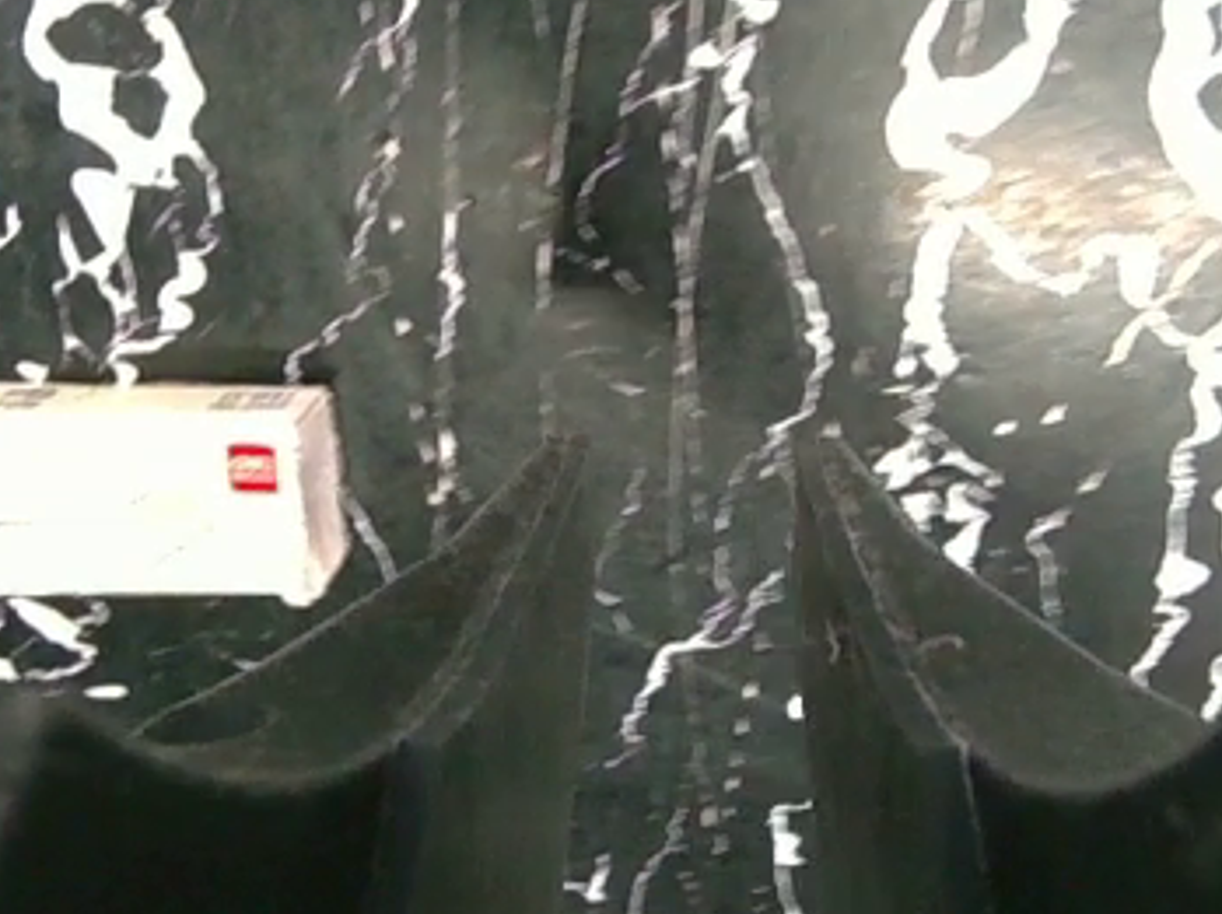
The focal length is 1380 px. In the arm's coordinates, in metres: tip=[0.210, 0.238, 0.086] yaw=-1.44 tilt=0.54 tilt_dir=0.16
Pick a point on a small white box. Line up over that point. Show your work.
Small white box: pixel (92, 488)
Going straight down, the gripper lands at: (704, 273)
Gap right in the image ≈ -0.093 m
Gap up in the image ≈ -0.029 m
Image right, in the arm's axes = (cos(yaw), sin(yaw)) = (cos(-1.44), sin(-1.44)) = (0.130, -0.991)
Image up, in the arm's axes = (-sin(yaw), cos(yaw)) = (0.991, 0.130)
Move = gap right × image right + gap up × image up = -0.093 × (0.130, -0.991) + (-0.029) × (0.991, 0.130) = (-0.041, 0.088) m
Goal = tip + move = (0.210, 0.238) + (-0.041, 0.088) = (0.169, 0.326) m
Distance to move = √((-0.041)² + 0.088²) = 0.097 m
Already lined up (within 0.02 m)? 0.097 ≥ 0.02, so no
